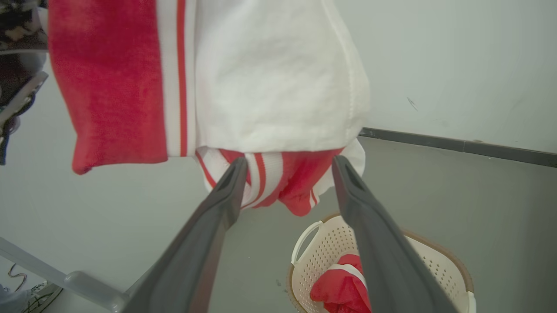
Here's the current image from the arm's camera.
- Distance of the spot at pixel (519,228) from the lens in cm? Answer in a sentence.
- The spot at pixel (519,228) sits about 41.3 centimeters away.
